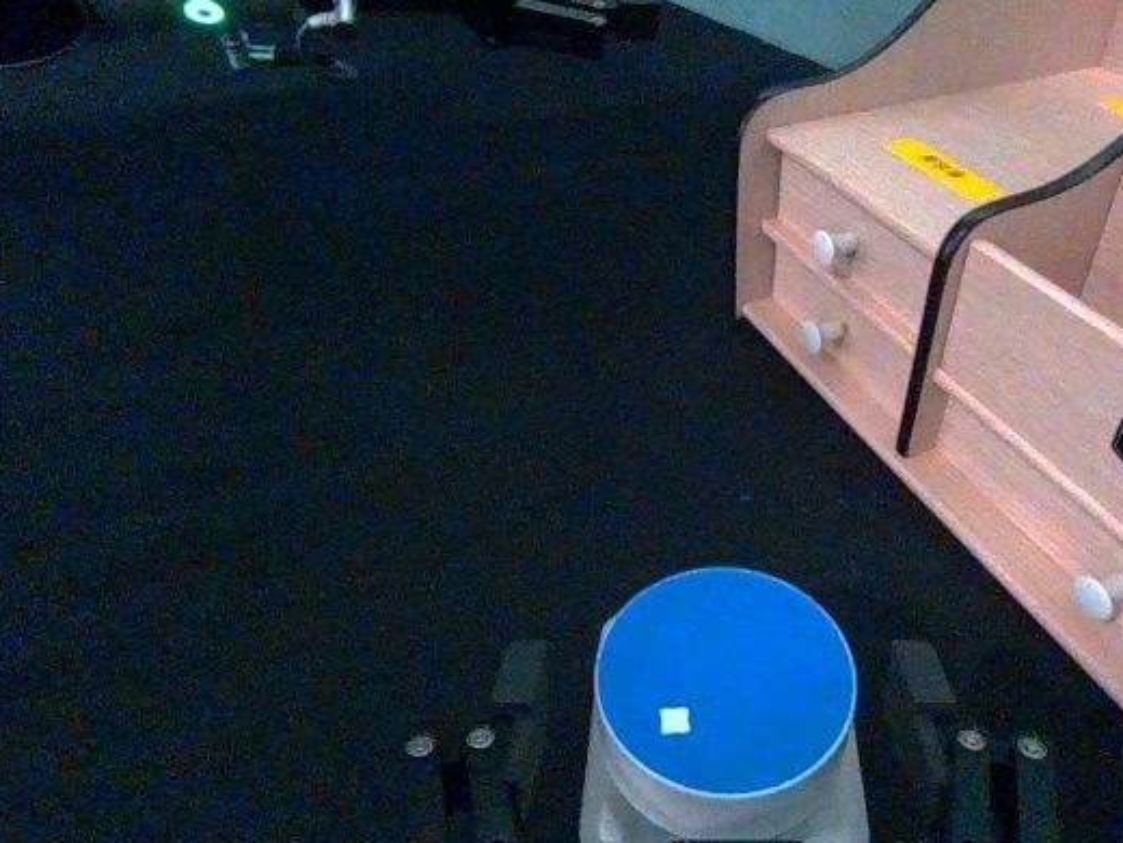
required jaw opening for the blue lid: 5.2 centimetres.
camera-to-blue lid distance: 17.1 centimetres.
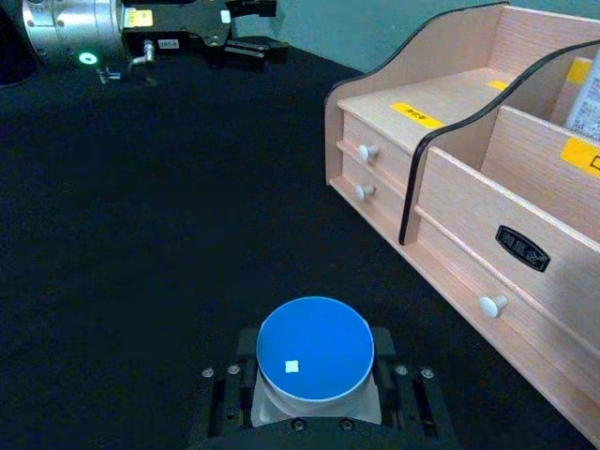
camera-to-blue lid distance: 14.8 centimetres.
